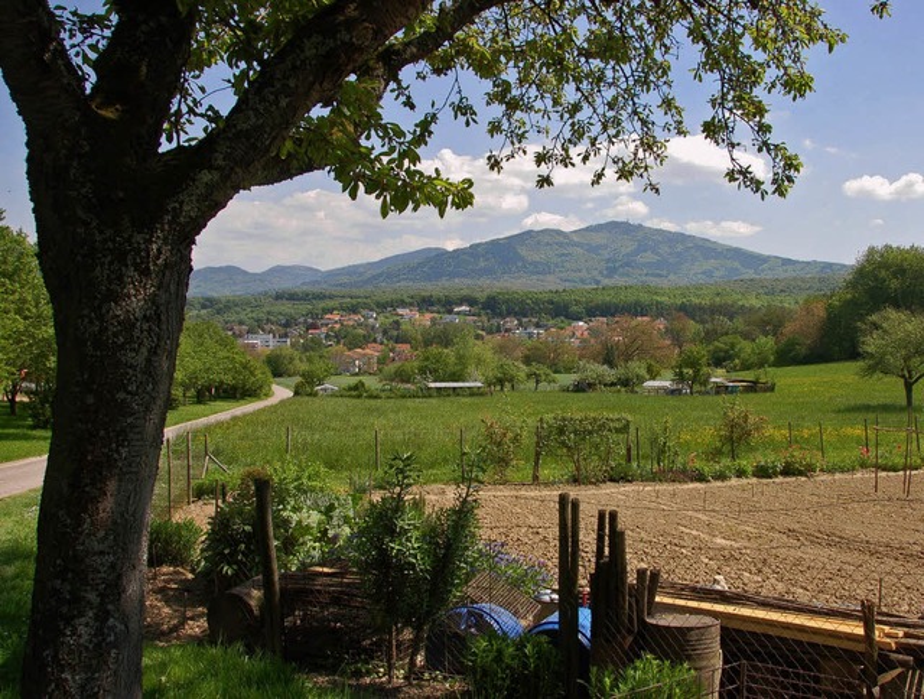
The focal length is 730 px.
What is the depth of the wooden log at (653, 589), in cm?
460.2
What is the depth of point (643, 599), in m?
4.512
